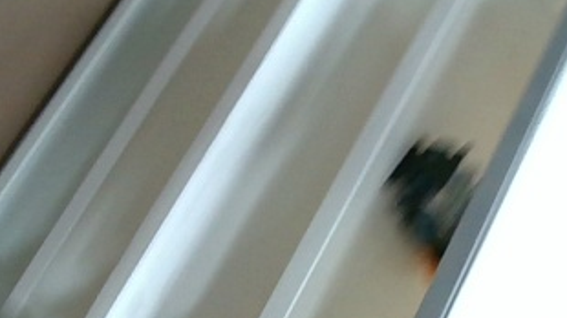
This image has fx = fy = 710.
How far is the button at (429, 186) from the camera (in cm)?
33.7
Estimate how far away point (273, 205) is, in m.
0.337
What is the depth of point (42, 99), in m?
0.410
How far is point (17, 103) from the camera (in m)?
0.398
